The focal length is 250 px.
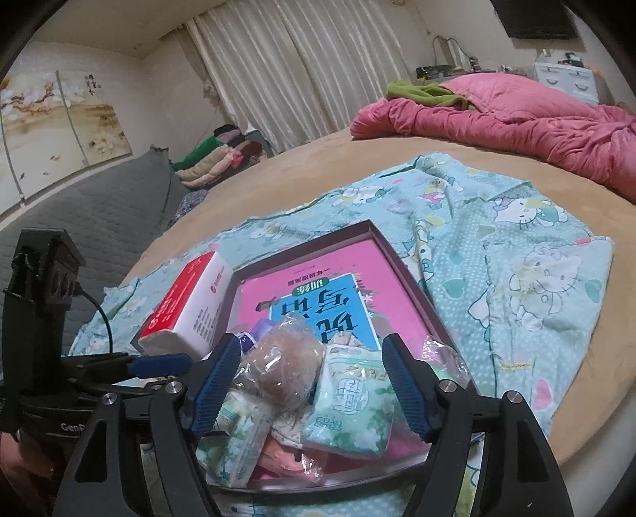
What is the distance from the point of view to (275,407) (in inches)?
6.04

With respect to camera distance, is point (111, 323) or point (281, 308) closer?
point (281, 308)

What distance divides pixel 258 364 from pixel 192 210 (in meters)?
1.391

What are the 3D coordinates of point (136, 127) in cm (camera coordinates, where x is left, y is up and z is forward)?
(163.9, 133.9, 152.6)

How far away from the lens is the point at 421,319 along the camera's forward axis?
0.215 metres

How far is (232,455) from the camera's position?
12.8cm

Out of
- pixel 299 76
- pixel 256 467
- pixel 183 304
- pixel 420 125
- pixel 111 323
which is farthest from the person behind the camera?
pixel 299 76

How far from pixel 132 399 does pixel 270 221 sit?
540 millimetres

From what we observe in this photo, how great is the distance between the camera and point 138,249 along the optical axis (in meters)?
1.016

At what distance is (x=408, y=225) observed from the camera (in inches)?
13.44

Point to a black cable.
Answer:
[104,318]

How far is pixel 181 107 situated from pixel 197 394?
319.6cm

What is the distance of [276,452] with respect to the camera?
0.141 metres

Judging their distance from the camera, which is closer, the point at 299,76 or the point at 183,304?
the point at 183,304

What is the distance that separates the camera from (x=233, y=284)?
1.168ft

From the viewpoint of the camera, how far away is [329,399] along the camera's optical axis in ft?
0.447

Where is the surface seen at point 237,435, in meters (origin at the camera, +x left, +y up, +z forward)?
(0.053, -0.114, 0.138)

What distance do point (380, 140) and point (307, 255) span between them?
77.9 centimetres
